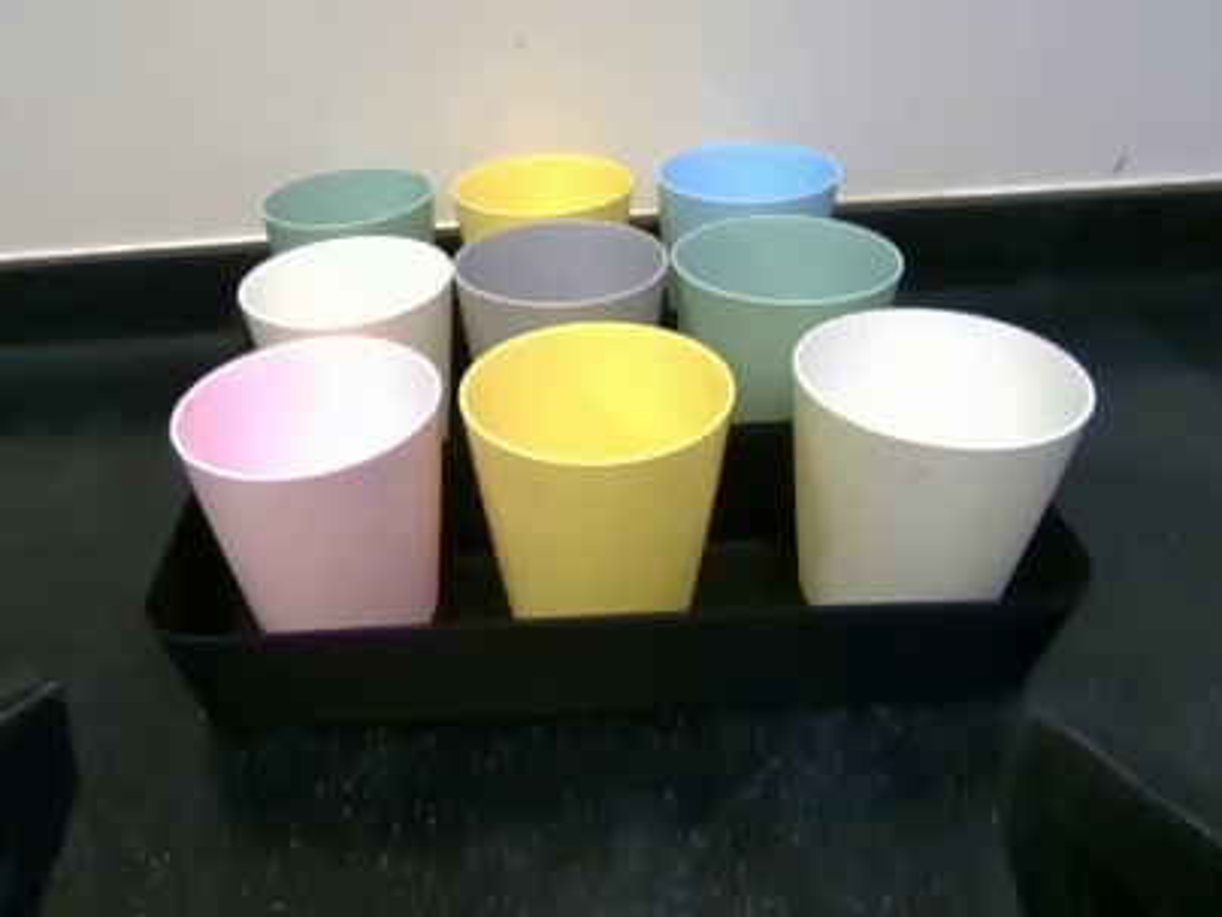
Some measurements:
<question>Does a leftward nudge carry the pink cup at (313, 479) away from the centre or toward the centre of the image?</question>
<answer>away from the centre</answer>
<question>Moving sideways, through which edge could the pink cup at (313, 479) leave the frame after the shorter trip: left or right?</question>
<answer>left</answer>
